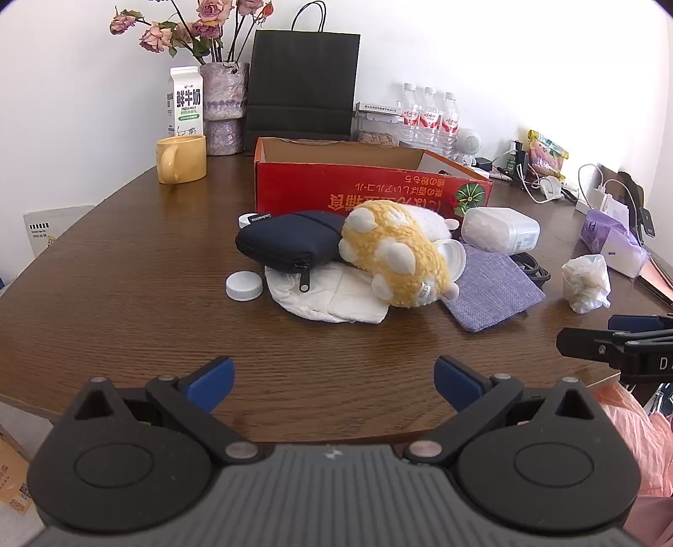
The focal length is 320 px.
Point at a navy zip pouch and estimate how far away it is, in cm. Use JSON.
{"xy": [286, 242], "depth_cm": 22.8}
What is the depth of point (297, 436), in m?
0.147
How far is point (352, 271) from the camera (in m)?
0.258
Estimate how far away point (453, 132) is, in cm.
77.4
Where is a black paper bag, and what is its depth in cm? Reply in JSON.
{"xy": [303, 84], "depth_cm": 62.8}
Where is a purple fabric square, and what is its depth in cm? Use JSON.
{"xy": [492, 290], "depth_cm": 25.2}
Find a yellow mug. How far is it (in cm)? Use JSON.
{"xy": [181, 160], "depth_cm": 46.2}
